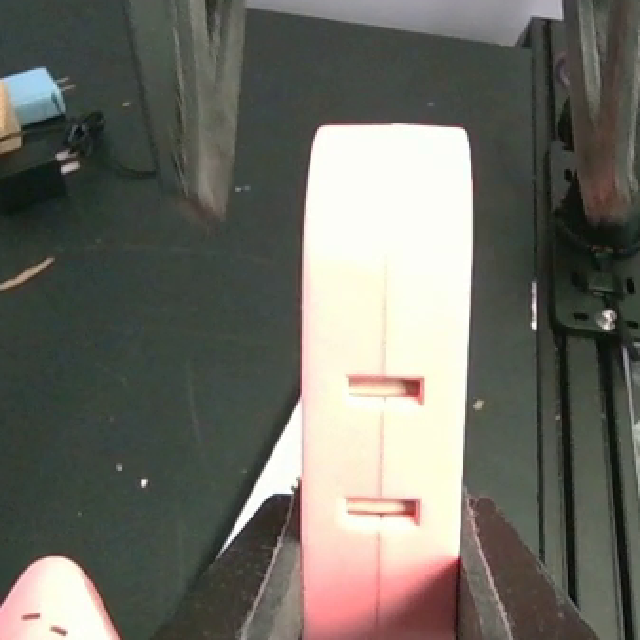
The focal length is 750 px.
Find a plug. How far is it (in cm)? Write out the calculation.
Position in the image: (37, 95)
Edges: (32, 70), (48, 118)
Span in the image = √((48 - 32)² + (118 - 70)²) = 51 px
Actual span ≈ 4.3 cm
Distance = focal length · actual span / span in the image = 750 · 4.3 / 51 = 63.2 cm
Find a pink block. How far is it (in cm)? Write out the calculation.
Position in the image: (392, 188)
Edges: (303, 397), (464, 402)
Span in the image = √((464 - 303)² + (402 - 397)²) = 161 px
Actual span ≈ 1.7 cm
Distance = focal length · actual span / span in the image = 750 · 1.7 / 161 = 7.9 cm
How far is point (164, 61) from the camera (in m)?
0.102
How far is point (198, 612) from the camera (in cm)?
6.4
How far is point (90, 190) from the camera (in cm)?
56.1
